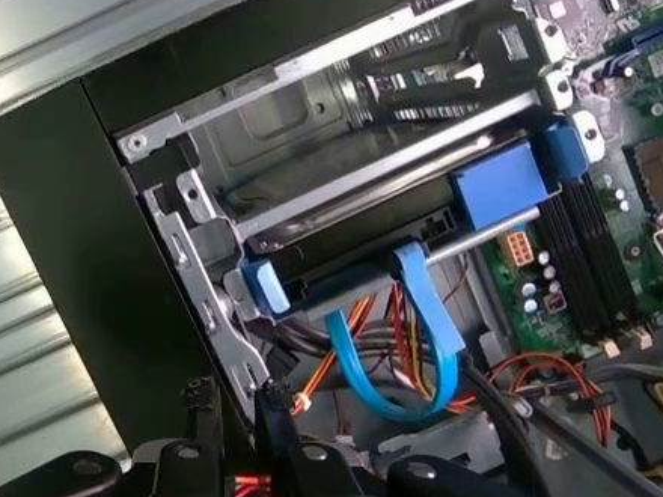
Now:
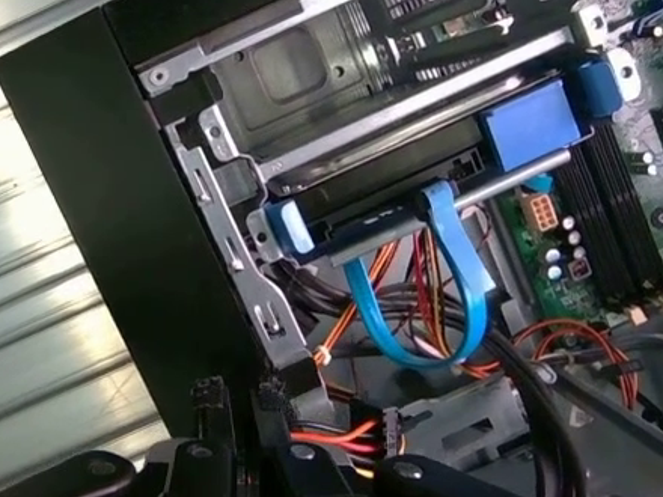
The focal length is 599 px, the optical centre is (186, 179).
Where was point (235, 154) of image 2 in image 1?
[213, 215]
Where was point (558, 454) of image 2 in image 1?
[531, 486]
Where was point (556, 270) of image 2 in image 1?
[532, 303]
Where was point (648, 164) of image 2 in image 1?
[621, 200]
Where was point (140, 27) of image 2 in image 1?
[118, 98]
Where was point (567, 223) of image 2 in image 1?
[542, 258]
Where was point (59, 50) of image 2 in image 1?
[38, 119]
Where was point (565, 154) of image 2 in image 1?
[534, 210]
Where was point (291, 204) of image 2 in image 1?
[267, 264]
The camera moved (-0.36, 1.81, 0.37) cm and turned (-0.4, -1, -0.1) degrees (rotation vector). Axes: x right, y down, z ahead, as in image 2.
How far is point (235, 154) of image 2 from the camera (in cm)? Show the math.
Same point in image 1: (213, 215)
Lens distortion: small
Without the rotation = (213, 215) rotated by (0.4, 1, 0.1) degrees = (223, 211)
Disparity in y = 211 - 154 = 57 px
Pixels from centre = 211 - 179 = 32 px
Depth = (focal length · move down - pixels from centre · move ahead) / disparity = (599 · 1.81 - 32 · 0.37) / 57 = (1084.19 - 11.84) / 57 = 1072.35 / 57 = 18.8 cm
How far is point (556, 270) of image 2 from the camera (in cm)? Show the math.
Same point in image 1: (532, 303)
Lens distortion: small
Without the rotation = (532, 303) rotated by (0.4, 1, 0.1) degrees = (545, 301)
Disparity in y = 301 - 270 = 31 px
Pixels from centre = 301 - 179 = 122 px
Depth = (focal length · move down - pixels from centre · move ahead) / disparity = (599 · 1.81 - 122 · 0.37) / 31 = (1084.19 - 45.14) / 31 = 1039.05 / 31 = 33.5 cm
